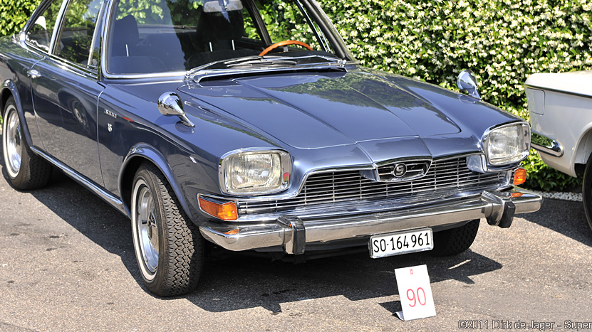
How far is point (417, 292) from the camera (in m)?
4.113
